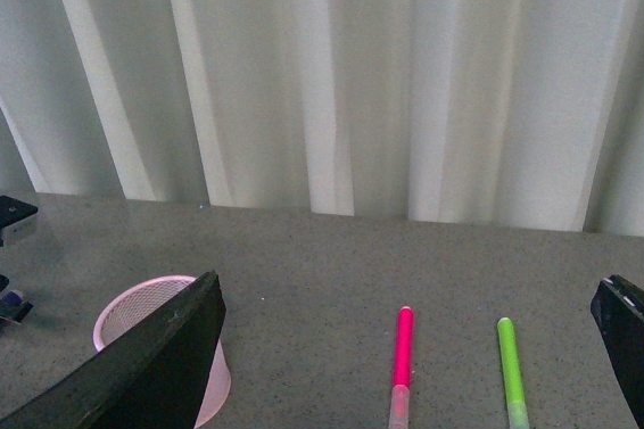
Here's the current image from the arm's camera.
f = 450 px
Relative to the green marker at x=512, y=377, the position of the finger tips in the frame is higher.
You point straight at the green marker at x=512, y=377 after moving 12.2 cm right and 27.5 cm down.
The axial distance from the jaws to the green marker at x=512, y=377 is 18.4 cm.
